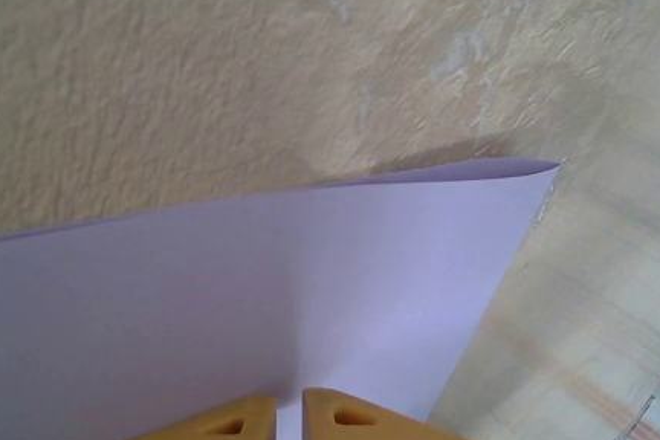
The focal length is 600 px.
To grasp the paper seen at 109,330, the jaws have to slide left.
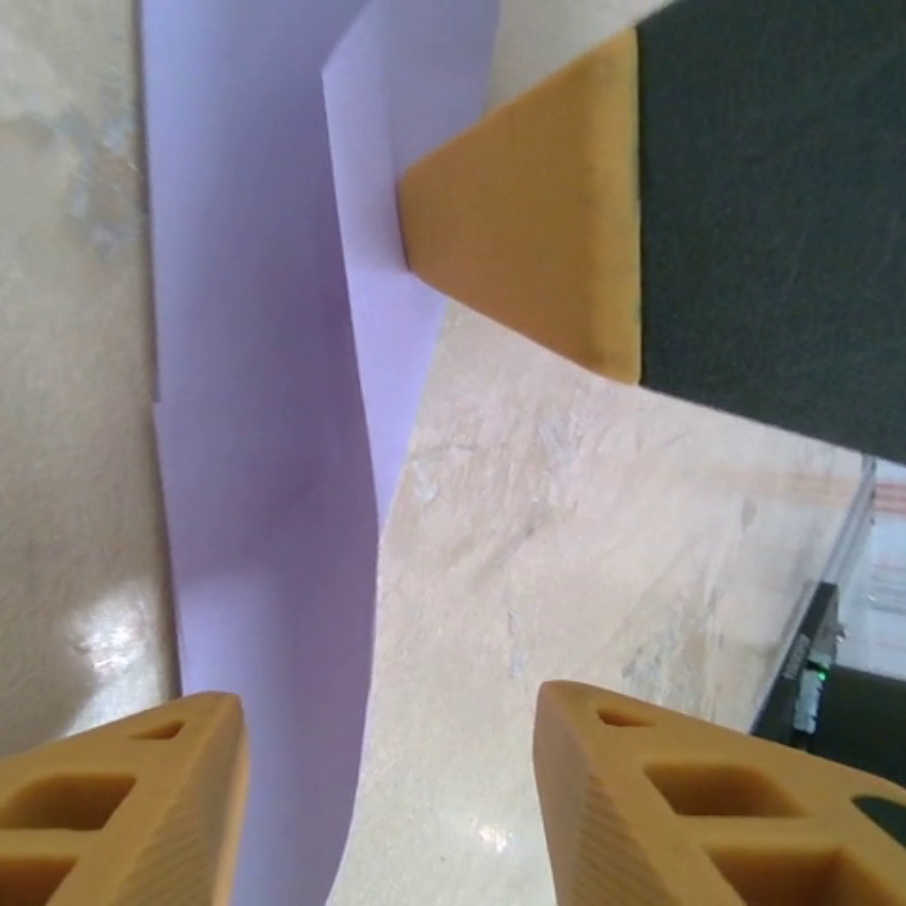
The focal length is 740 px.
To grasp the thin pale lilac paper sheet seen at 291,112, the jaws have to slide left.
